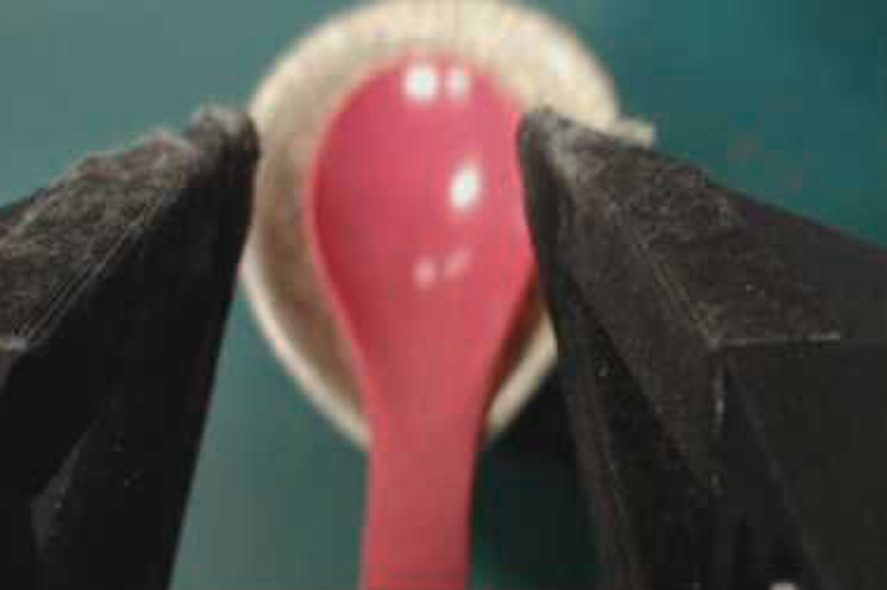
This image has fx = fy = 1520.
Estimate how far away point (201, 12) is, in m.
0.311
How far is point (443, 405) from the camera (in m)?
0.213
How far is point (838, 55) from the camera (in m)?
0.287
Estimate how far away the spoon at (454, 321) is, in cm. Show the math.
Actual span ≈ 2.6 cm
Opposite edges: (344, 332), (519, 316)
Span in pixels = sqrt((519 - 344)^2 + (332 - 316)^2) = 176 px
Distance = focal length * actual span / span in pixels = 1520 * 2.6 / 176 = 22.5 cm
